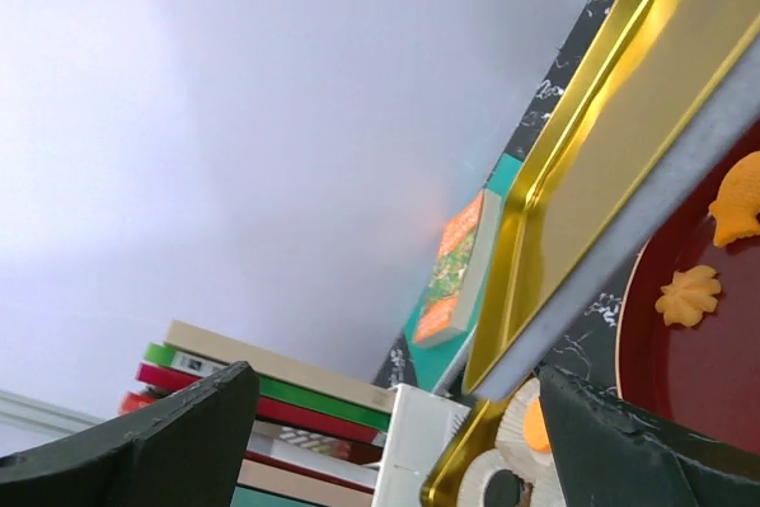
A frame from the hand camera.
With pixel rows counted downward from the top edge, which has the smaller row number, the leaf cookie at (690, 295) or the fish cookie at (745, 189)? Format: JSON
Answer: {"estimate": "the fish cookie"}
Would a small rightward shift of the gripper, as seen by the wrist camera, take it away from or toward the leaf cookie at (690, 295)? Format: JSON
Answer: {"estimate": "toward"}
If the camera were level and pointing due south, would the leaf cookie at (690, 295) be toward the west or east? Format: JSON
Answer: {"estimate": "west"}
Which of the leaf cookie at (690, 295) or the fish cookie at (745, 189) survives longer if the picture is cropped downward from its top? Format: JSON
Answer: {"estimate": "the leaf cookie"}
